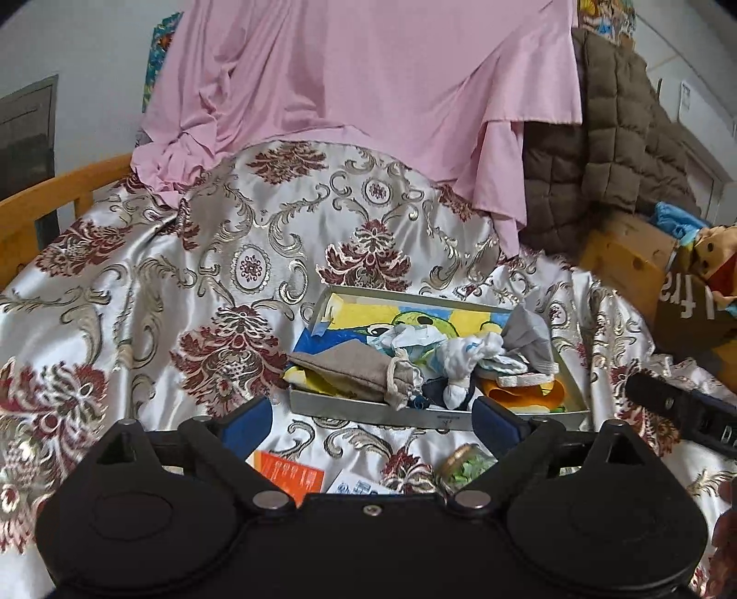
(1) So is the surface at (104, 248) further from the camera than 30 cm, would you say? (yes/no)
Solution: Yes
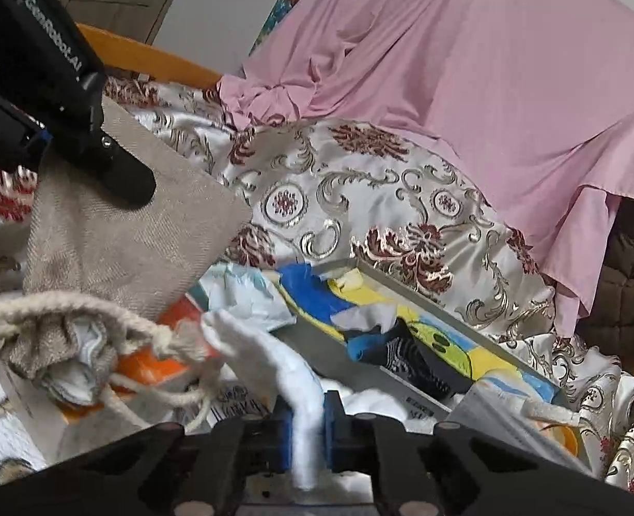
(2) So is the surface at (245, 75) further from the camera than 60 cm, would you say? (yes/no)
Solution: Yes
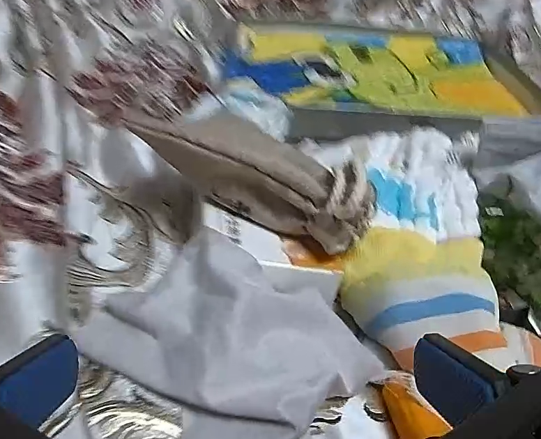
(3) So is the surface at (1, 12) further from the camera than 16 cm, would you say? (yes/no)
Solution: Yes
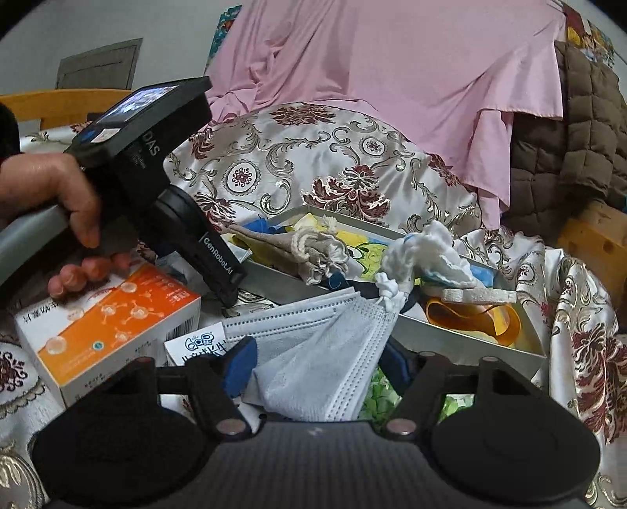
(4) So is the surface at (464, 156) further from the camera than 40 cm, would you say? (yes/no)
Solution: Yes
